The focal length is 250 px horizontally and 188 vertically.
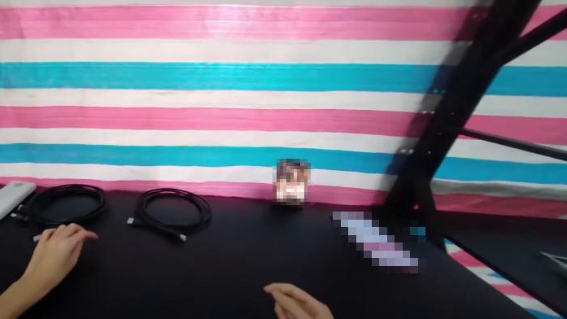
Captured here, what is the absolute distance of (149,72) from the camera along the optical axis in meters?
0.443

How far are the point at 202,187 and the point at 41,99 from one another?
479 mm

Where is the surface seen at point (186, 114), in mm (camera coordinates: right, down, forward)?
(-194, -127, 540)

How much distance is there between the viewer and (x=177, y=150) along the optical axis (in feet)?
1.934

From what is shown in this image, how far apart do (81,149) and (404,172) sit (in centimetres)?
77.6

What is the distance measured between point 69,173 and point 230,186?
0.412 m

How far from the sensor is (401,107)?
712 millimetres

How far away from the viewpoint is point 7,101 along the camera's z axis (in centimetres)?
35.6

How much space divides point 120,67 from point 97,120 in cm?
16.8

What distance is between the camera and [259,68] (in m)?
0.538

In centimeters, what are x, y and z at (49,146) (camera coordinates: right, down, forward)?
(-52.0, -2.0, 45.1)

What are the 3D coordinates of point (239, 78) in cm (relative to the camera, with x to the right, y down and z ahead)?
(-7.5, -21.9, 53.5)

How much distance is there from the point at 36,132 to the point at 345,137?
28.79 inches

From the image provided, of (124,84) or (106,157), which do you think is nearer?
(124,84)

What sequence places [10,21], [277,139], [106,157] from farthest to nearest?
[277,139] → [106,157] → [10,21]

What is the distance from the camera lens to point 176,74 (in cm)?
47.1

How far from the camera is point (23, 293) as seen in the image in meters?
0.250

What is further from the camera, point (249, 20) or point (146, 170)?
point (146, 170)

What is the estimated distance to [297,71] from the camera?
0.576m

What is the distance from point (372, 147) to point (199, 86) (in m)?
0.448

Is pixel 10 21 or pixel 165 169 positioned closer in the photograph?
pixel 10 21

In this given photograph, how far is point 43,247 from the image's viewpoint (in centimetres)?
30.1

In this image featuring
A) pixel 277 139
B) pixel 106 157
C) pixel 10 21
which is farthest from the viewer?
pixel 277 139
